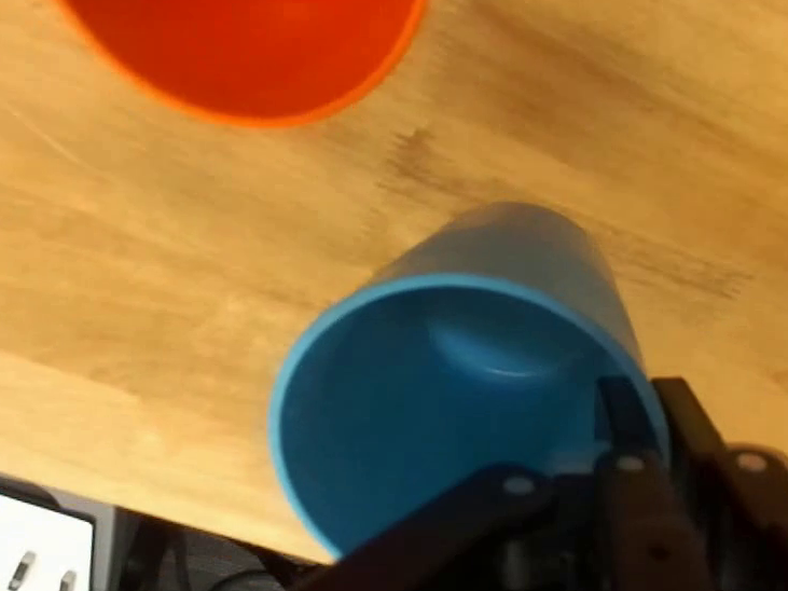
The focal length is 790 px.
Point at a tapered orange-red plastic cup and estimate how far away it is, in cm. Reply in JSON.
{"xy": [261, 36], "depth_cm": 21.4}
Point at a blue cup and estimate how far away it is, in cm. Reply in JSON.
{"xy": [438, 379], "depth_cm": 22.4}
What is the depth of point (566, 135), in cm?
25.9
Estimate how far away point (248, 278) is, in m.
0.294
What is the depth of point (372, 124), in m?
0.258
